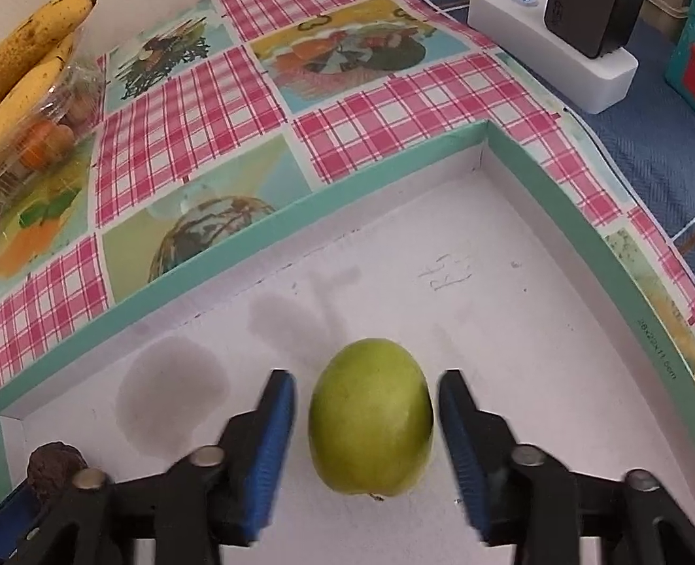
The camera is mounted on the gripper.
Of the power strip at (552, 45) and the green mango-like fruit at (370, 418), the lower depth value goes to the green mango-like fruit.
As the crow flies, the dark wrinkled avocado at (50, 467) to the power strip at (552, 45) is 12.9 inches.
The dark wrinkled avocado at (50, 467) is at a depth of 4.7 inches.
